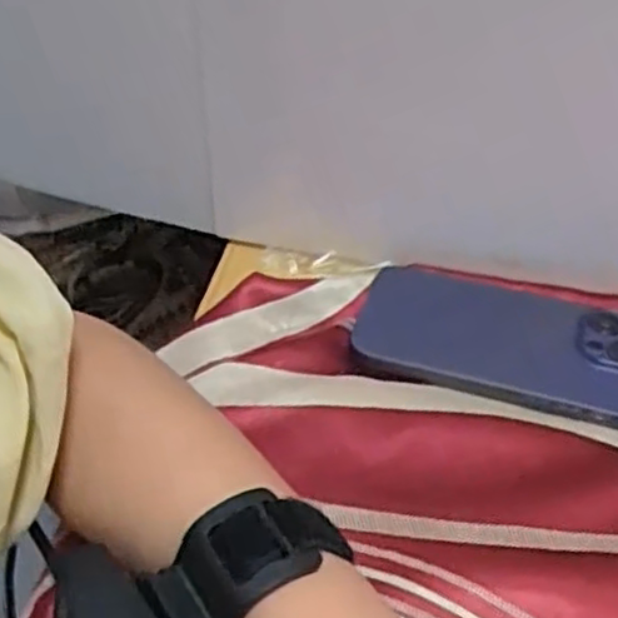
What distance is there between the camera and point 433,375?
402 mm

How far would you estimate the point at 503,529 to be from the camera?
34.0 centimetres

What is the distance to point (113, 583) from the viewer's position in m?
0.29

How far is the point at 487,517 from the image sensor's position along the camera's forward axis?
0.34 m

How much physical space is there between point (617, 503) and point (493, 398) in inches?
2.71

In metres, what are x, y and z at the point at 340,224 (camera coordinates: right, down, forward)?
(0.017, -0.045, 0.470)

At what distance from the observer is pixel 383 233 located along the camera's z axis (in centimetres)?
47.2

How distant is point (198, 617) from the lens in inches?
10.75

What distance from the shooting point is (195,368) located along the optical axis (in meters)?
0.40

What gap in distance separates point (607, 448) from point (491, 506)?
67 millimetres

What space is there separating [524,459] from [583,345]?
2.96 inches

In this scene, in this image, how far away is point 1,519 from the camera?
277 mm

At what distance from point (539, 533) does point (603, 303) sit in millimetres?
150

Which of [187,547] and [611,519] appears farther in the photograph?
[611,519]

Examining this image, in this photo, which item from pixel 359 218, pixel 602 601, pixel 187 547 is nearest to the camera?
pixel 187 547

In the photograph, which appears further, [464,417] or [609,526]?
[464,417]

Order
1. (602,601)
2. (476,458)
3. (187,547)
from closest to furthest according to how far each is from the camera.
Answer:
(187,547) → (602,601) → (476,458)

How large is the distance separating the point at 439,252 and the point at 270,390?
0.14 metres

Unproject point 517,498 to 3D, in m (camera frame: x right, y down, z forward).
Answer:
(0.084, 0.076, 0.352)

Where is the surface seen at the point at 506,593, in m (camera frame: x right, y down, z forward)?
(0.073, 0.105, 0.320)

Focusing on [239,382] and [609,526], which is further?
[239,382]

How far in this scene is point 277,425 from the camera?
0.37 meters

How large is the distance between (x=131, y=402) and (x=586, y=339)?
0.22 m
